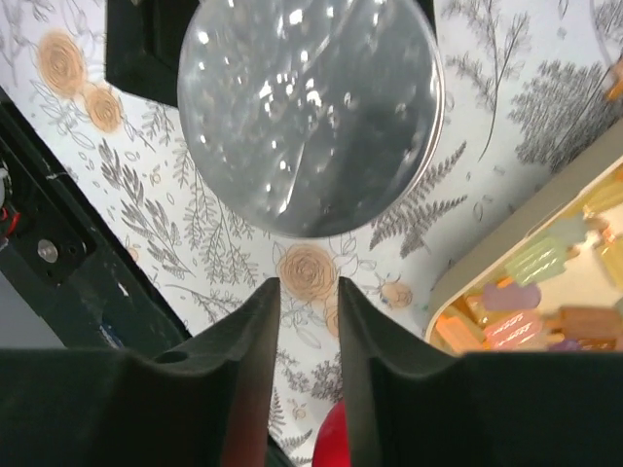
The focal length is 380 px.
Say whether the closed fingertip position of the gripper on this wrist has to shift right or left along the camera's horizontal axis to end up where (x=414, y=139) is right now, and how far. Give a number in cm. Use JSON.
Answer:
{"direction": "right", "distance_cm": 3.0}

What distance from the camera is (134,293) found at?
11.93 inches

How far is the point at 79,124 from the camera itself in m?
0.26

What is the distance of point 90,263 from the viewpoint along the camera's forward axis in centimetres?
30.7

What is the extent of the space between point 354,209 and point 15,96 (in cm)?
29.1

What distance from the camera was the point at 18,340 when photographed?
0.37 m

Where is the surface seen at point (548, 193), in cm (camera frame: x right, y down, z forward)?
(10.7, -2.0, 17.2)

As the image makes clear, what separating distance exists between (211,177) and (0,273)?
1.100 feet

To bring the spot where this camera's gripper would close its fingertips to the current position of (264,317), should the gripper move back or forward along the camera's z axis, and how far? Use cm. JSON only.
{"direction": "back", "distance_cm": 4.8}

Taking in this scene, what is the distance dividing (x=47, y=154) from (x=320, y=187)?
10.53 inches

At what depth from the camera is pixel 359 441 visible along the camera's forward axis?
0.249ft

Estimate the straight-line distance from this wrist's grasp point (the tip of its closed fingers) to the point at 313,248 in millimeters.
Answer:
92

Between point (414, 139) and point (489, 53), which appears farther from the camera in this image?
point (489, 53)

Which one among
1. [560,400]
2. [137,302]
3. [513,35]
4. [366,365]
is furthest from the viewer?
[137,302]

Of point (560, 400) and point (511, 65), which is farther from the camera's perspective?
point (511, 65)

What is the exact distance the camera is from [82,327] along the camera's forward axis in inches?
13.08

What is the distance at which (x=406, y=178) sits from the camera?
11.2 cm

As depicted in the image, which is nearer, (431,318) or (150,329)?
(431,318)

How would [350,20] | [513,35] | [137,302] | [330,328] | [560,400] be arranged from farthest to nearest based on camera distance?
[137,302] → [330,328] → [513,35] → [350,20] → [560,400]

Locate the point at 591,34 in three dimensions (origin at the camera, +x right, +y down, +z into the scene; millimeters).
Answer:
(123, -90, 167)

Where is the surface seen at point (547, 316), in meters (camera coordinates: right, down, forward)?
(0.125, 0.042, 0.201)

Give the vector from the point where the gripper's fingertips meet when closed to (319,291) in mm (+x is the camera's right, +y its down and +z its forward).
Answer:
(7, 16, 99)

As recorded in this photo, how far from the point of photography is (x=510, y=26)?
6.87 inches

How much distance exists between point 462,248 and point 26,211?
324mm

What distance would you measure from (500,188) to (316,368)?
167 millimetres

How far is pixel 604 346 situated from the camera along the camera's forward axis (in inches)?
7.62

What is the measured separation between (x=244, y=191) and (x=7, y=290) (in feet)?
1.14
